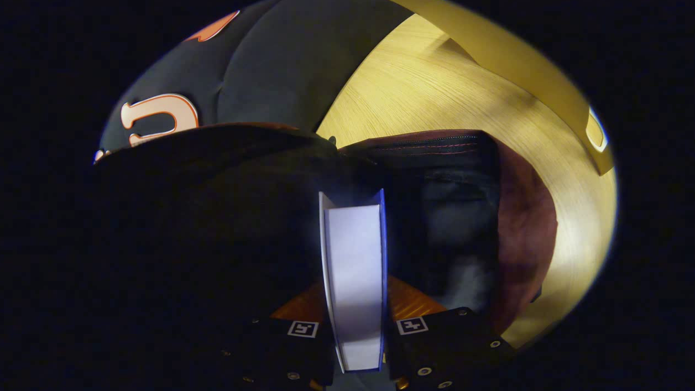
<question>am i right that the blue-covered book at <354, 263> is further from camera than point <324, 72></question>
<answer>No.</answer>
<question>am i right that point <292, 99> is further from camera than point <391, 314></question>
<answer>Yes.</answer>
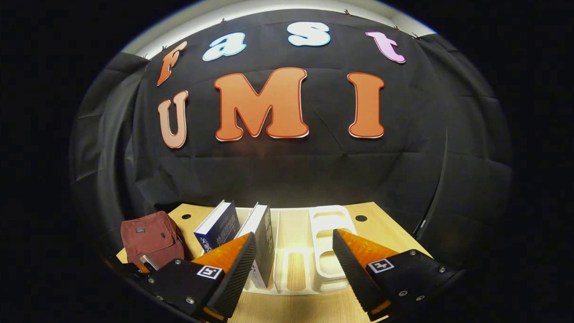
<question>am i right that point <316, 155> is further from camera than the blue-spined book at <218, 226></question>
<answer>Yes.</answer>
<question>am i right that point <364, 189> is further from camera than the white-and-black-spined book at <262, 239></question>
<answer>Yes.</answer>
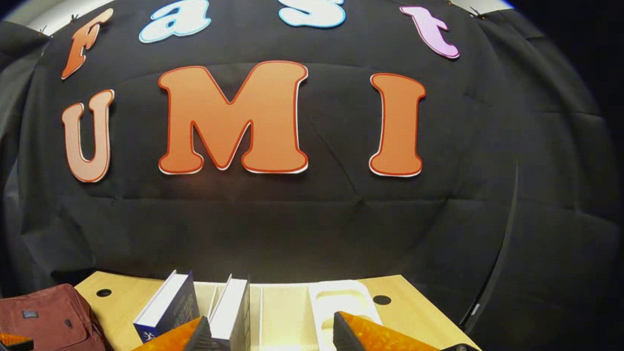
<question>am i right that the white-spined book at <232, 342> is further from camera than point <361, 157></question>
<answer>No.</answer>
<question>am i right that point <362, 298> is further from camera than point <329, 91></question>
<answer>No.</answer>
